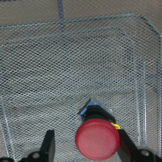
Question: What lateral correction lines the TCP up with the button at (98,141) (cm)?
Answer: 0.9 cm to the right.

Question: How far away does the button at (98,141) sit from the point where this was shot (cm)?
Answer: Approximately 13.6 cm.

